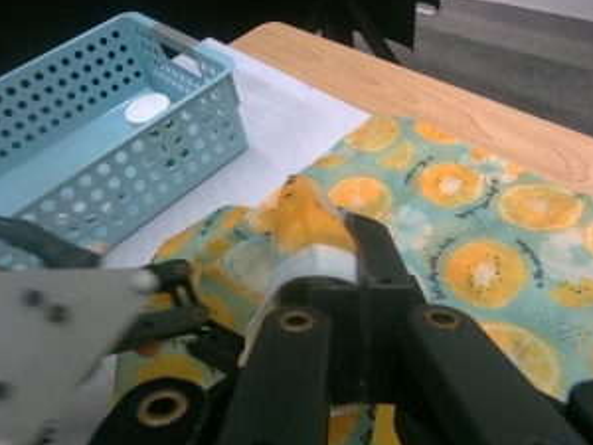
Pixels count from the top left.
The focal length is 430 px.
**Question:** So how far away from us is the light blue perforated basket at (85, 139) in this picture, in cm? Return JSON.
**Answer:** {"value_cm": 47.0}

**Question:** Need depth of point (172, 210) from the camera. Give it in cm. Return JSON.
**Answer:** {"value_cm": 37.1}

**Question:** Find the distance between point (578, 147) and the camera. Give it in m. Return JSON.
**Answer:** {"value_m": 0.345}

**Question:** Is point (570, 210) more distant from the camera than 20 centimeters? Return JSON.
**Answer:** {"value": true}

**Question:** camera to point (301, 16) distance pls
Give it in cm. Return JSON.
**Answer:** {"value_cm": 145.1}

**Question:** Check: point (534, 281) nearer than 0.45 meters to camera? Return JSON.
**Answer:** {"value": true}

